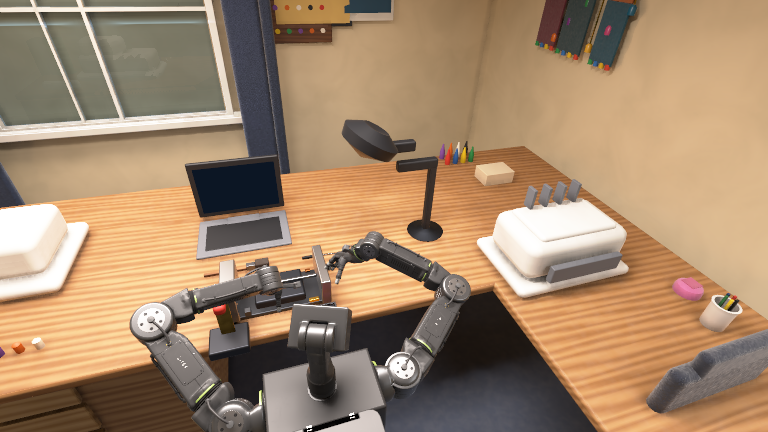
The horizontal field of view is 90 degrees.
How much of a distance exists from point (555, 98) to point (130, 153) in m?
3.334

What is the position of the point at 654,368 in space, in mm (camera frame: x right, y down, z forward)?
(990, 558, 1424)

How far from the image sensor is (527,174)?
2.610 meters

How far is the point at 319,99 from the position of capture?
3.381 m

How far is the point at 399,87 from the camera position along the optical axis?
11.635 ft

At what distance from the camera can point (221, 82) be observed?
3.003 m

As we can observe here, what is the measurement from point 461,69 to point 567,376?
2.972 metres

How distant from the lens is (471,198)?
92.02 inches

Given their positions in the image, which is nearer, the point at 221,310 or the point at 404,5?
the point at 221,310

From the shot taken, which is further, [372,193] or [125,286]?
[372,193]

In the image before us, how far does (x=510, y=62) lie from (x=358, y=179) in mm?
1789

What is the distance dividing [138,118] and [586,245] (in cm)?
316.9

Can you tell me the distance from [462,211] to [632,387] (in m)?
1.144

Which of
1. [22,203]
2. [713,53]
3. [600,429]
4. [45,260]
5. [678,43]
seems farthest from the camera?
[22,203]

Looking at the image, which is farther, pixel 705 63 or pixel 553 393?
pixel 553 393

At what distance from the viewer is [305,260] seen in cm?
183.6

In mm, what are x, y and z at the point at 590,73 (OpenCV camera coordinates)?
(1329, -917, 2505)

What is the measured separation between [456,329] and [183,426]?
1.586m

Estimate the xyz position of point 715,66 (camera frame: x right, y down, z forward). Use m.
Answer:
(1.556, -0.702, 1.827)

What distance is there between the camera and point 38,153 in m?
2.950

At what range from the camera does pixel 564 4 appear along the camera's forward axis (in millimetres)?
2552

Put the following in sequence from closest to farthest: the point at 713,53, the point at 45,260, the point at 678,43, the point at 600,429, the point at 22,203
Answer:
the point at 600,429, the point at 45,260, the point at 713,53, the point at 678,43, the point at 22,203

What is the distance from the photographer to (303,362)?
7.484 feet
